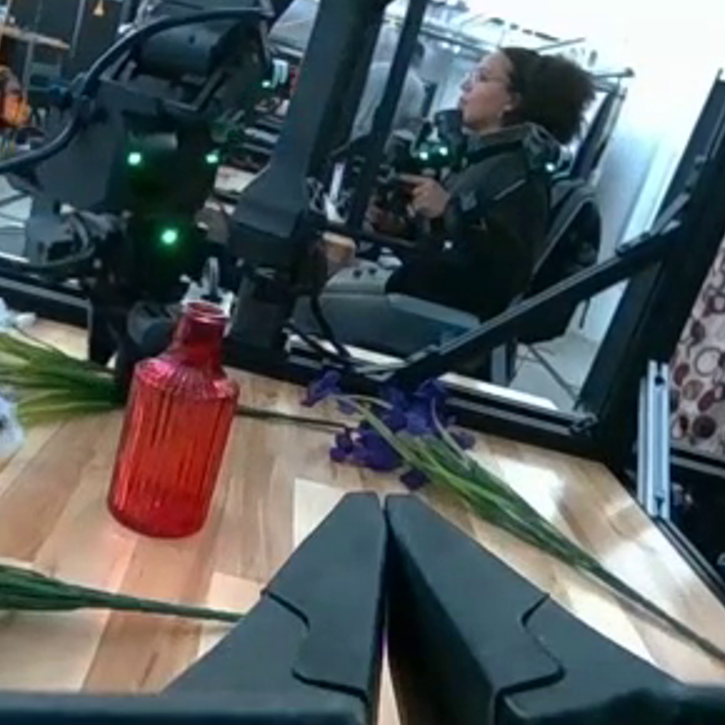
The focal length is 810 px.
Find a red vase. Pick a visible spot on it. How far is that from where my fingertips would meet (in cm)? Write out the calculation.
Where the fingertips would meet: at (390, 535), depth: about 11.0 cm
Red vase: at (186, 391), depth: about 43.3 cm
Forward = object depth - fingertip depth = 43.3 - 11.0 = 32.3 cm
Right of the fingertips: about -7.9 cm
Down from the fingertips: about -2.1 cm
Total distance = sqrt(forward^2 + right^2 + down^2) = sqrt(32.3^2 + (-7.9)^2 + (-2.1)^2) = 33.3 cm
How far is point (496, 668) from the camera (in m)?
0.063
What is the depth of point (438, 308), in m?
2.125
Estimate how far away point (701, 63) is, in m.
4.024
